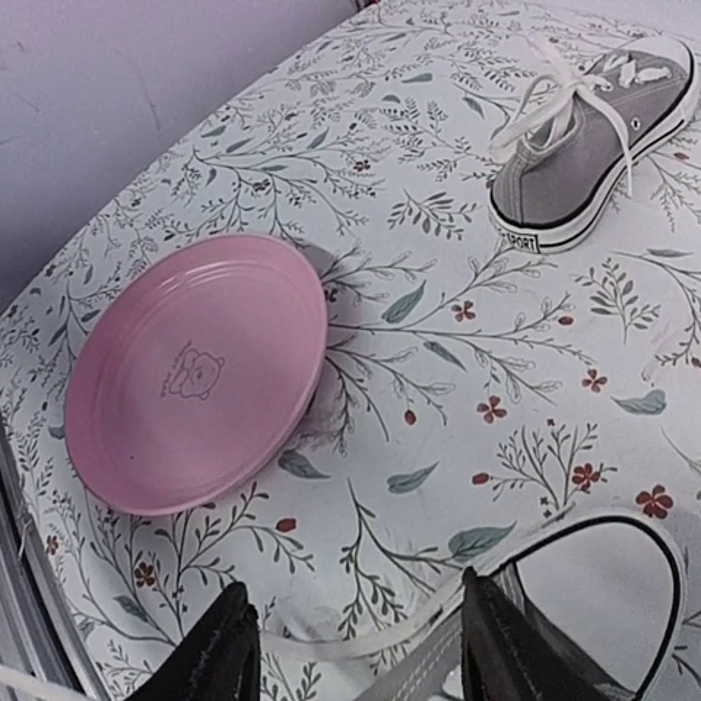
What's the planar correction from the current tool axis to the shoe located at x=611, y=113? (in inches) To line the gripper up with the shoe located at x=611, y=113 in its own frame, it should move 6.0 inches to the right and 4.3 inches up.
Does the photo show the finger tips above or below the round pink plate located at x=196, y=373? In the photo, the finger tips are below the round pink plate located at x=196, y=373.
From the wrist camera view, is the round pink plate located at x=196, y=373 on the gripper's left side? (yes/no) yes
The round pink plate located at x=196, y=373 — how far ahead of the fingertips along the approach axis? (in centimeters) The round pink plate located at x=196, y=373: 21.2 centimeters.
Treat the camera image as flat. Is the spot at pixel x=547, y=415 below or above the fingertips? In the camera image, the spot at pixel x=547, y=415 is above the fingertips.
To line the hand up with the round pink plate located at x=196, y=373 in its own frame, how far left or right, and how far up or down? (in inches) You'd move 4.0 inches to the left and 2.4 inches down.
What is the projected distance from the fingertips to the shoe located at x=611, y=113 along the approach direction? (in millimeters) Around 215 millimeters to go.
